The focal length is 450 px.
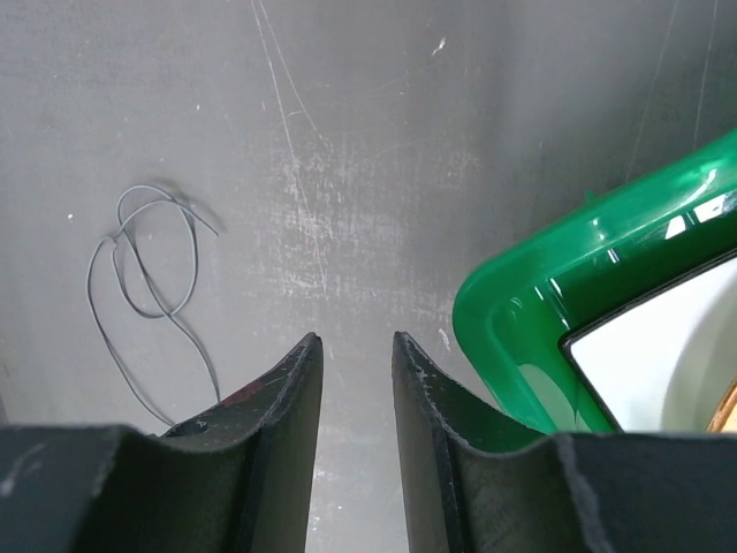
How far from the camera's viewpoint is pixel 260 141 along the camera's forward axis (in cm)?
20.8

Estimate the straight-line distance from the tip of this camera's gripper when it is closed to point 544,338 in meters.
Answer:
0.07

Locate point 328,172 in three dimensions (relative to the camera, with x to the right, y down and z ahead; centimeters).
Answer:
(-1.8, -4.8, 20.1)

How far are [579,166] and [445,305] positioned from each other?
7.8 cm

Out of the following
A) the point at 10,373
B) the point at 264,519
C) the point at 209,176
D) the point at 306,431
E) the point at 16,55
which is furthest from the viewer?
the point at 10,373

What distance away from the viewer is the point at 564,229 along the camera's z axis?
11.4 cm

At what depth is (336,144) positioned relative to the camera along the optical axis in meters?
0.20

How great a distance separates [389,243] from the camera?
201 mm

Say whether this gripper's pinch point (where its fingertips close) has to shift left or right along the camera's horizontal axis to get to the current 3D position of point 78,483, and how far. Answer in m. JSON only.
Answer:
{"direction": "left", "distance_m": 0.016}

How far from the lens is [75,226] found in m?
0.27

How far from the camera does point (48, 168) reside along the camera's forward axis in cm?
26.6

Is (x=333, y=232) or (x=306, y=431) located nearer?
(x=306, y=431)

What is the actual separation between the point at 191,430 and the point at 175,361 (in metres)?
0.23

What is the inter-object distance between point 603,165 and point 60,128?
0.28 meters

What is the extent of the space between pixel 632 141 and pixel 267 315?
181 millimetres

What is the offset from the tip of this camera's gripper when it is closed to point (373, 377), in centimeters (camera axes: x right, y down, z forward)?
(0.6, 2.9, 7.8)

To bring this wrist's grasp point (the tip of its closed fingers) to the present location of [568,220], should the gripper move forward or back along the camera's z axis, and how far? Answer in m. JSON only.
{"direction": "back", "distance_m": 0.034}

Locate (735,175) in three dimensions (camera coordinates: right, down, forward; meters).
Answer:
(0.080, -0.023, 0.097)

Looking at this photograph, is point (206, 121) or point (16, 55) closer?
point (206, 121)

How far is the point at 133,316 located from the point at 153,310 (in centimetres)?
2.0

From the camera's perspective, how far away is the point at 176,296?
10.25 inches

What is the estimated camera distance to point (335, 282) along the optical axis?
21.7 cm

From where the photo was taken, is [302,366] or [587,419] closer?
[302,366]

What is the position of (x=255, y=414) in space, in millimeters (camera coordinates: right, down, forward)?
(-21, 24, 82)

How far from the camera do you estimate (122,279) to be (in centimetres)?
27.3

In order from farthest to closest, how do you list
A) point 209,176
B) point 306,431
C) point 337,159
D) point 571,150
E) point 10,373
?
point 10,373
point 209,176
point 337,159
point 571,150
point 306,431

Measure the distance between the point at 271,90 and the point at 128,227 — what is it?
0.407ft
